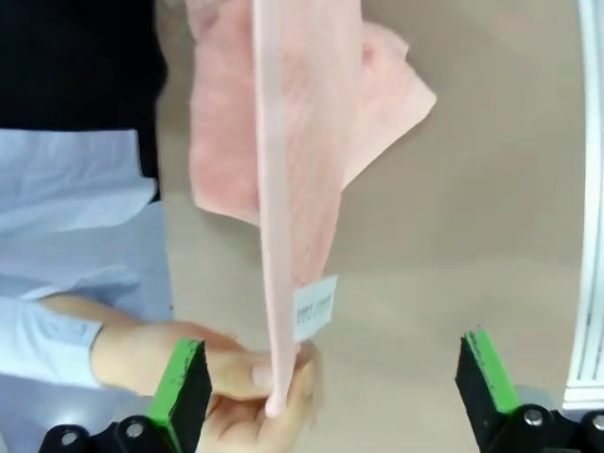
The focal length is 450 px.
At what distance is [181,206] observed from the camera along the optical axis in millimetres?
663

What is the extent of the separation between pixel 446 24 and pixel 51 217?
0.540m

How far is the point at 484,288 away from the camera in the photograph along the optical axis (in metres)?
0.541

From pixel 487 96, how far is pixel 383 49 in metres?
0.139

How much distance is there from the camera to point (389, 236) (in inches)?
22.42

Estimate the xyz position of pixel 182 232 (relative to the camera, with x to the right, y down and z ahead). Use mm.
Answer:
(-181, 10, 671)

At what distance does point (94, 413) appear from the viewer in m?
2.140

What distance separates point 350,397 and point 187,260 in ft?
1.044

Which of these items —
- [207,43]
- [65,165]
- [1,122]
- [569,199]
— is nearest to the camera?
[1,122]

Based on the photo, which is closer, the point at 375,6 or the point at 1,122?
the point at 1,122

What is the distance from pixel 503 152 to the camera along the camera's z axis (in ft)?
1.653

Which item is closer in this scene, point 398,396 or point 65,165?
point 65,165

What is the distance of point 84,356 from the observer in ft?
0.978

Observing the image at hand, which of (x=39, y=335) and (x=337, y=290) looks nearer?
(x=39, y=335)

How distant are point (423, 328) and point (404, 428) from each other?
168 mm

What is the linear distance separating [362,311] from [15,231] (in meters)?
0.454

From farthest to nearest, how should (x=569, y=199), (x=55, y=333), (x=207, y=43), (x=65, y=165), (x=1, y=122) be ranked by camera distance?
(x=207, y=43) > (x=65, y=165) > (x=569, y=199) > (x=1, y=122) > (x=55, y=333)

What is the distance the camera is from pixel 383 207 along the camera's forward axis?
0.565 m

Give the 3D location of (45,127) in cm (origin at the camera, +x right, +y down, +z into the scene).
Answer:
(-31.8, -11.9, 48.9)

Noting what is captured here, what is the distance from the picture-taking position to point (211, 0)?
1.935ft

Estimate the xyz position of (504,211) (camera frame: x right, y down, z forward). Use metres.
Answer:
(0.248, -0.018, 0.516)

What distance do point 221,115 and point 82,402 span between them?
2188 millimetres

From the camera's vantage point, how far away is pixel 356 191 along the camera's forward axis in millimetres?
573
